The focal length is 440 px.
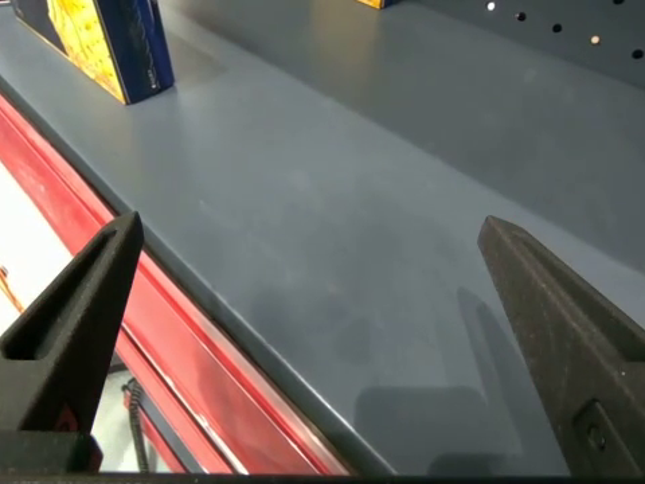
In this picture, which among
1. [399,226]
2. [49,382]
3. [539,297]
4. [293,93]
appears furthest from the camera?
[293,93]

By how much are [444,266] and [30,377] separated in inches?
6.04

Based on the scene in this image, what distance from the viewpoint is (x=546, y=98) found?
0.967 ft

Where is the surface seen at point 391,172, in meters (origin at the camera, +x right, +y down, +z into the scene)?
(0.034, -0.035, 0.224)

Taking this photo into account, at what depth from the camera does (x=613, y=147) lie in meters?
0.262

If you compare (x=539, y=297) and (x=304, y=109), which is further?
(x=304, y=109)

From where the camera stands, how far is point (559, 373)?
0.095 m

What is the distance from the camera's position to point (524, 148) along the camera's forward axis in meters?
0.252

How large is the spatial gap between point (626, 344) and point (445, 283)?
9.5 centimetres

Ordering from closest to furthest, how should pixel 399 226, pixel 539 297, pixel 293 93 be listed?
pixel 539 297 < pixel 399 226 < pixel 293 93

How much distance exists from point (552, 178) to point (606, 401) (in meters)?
0.180

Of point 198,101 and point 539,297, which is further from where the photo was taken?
point 198,101

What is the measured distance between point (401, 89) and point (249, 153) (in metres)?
0.114

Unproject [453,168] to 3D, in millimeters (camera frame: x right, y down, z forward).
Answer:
(67, -38, 232)

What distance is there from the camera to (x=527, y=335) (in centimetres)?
10.7

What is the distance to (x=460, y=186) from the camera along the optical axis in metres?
0.223

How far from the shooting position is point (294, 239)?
0.630ft

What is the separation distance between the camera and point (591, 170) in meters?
0.244

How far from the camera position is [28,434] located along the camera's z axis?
0.190 feet

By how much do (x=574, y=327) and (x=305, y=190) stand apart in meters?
0.142

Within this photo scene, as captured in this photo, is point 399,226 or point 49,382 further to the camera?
point 399,226

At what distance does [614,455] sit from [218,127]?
0.227 meters

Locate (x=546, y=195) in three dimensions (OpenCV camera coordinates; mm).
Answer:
(109, -23, 225)
